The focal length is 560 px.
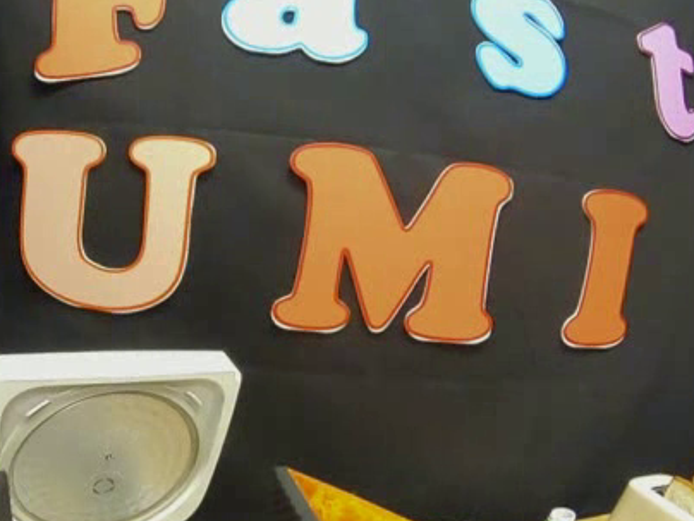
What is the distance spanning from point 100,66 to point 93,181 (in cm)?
22.0

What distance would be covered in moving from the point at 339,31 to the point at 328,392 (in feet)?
2.17

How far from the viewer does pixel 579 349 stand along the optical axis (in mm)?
965

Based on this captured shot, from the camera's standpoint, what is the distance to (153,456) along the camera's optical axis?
0.47 metres

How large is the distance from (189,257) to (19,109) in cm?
40.3

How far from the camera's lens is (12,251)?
785 millimetres

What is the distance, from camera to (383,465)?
2.950ft

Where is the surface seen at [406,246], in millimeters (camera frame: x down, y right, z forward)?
(-24, 96, 875)

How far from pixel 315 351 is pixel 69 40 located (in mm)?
706

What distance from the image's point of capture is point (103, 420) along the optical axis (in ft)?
1.40

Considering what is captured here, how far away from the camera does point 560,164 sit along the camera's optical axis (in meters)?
0.93

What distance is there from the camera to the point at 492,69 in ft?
2.96

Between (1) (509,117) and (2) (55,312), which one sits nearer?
(2) (55,312)

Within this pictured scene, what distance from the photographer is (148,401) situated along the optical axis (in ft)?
1.47

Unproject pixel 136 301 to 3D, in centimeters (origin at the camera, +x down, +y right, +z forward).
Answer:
(7.5, -32.4, 80.6)

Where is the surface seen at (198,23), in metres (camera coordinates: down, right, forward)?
(-0.441, -0.213, 0.799)

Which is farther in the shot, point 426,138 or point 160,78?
point 426,138

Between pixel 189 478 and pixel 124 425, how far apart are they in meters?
0.12

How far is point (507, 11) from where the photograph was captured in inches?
35.67

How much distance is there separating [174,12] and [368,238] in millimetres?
519

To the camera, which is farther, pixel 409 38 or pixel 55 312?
pixel 409 38
